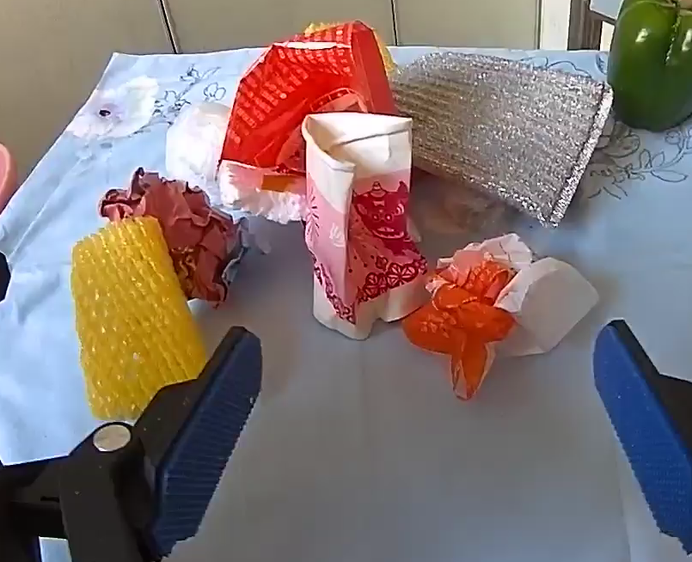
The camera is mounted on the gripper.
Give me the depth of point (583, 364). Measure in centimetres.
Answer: I'd say 20.0 cm.
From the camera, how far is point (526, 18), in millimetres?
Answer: Depth: 1000 mm.
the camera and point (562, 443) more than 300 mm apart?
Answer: No.
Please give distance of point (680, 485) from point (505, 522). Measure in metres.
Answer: Roughly 0.112 m in a straight line.
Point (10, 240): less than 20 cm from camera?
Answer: No.
